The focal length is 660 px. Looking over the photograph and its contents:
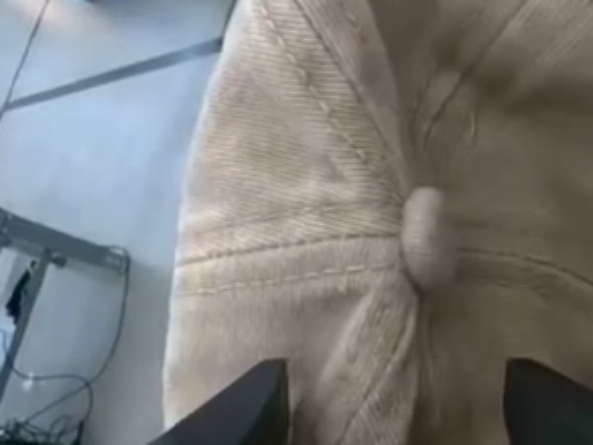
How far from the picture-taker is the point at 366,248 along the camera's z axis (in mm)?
110

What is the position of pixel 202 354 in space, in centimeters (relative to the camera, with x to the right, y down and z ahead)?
(-1.7, 2.4, 11.7)

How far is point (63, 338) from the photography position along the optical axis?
8.655 feet

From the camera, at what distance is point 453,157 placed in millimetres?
134

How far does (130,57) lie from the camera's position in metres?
3.209

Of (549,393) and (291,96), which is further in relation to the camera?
(291,96)

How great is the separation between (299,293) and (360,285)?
0.035 ft

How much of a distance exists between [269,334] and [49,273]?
9.793ft

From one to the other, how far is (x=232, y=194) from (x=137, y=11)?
347.5 centimetres

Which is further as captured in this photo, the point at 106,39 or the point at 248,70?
the point at 106,39

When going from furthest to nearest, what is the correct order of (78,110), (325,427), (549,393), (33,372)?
(78,110) > (33,372) > (325,427) > (549,393)

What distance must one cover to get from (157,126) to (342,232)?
2735 millimetres

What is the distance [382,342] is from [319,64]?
0.049 m

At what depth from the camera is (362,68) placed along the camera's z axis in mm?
115

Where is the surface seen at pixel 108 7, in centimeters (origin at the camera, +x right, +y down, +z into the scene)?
(-98.2, -112.8, 365.1)

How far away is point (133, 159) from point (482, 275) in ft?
9.094

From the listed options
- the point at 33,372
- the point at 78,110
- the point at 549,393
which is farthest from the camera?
the point at 78,110

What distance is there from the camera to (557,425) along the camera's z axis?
0.081m

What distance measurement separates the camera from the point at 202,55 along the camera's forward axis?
2.728m

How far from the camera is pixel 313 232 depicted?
0.113 m

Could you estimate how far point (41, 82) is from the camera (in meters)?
3.989

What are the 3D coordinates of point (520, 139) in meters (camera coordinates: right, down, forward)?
(0.046, -0.017, 0.133)

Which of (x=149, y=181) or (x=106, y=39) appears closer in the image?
(x=149, y=181)
